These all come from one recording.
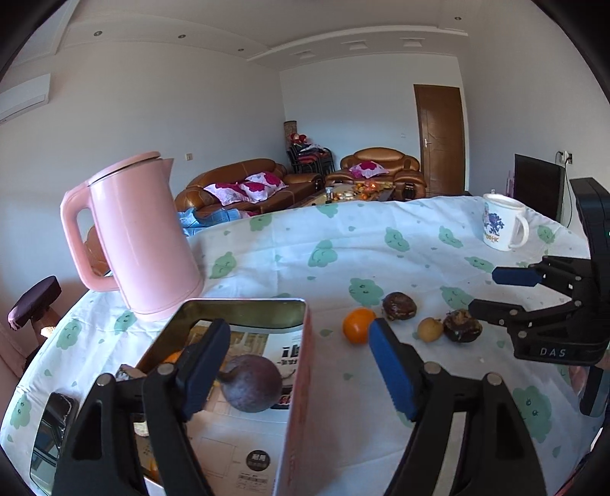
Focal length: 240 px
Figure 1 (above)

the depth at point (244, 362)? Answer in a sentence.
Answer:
Looking through the camera, point (244, 362) is about 6.4 inches away.
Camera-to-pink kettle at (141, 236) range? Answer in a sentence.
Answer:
The estimated depth of the pink kettle at (141, 236) from the camera is 10.1 inches.
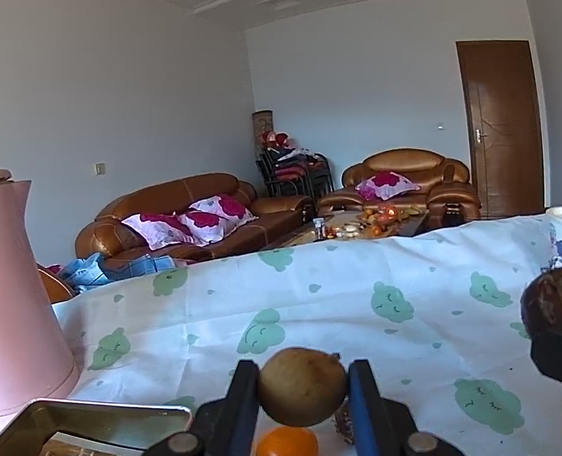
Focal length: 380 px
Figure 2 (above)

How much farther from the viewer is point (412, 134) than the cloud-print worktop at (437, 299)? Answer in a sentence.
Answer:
The range offset of point (412, 134) beyond the cloud-print worktop at (437, 299) is 144.3 inches.
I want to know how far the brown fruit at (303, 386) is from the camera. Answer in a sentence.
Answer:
The brown fruit at (303, 386) appears at a camera distance of 3.9 inches.
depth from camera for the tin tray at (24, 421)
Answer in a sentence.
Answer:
The tin tray at (24, 421) lies at roughly 8.0 inches from the camera.
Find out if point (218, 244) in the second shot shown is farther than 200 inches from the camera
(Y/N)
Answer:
N
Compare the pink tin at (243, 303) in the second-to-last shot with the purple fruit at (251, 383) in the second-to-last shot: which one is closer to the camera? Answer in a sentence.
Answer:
When the pink tin at (243, 303) in the second-to-last shot and the purple fruit at (251, 383) in the second-to-last shot are compared by distance to the camera, the closer is the purple fruit.
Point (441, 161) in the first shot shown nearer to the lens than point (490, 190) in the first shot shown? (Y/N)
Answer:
N
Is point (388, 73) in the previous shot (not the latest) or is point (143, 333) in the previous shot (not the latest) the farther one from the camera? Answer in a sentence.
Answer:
Depth comparison of point (388, 73) in the previous shot (not the latest) and point (143, 333) in the previous shot (not the latest): the farther is point (388, 73) in the previous shot (not the latest).
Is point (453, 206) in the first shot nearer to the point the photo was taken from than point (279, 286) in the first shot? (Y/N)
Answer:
N
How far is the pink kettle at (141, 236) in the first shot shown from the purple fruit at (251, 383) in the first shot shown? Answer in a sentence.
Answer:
The direct distance between the pink kettle at (141, 236) in the first shot shown and the purple fruit at (251, 383) in the first shot shown works out to 9.4 inches.
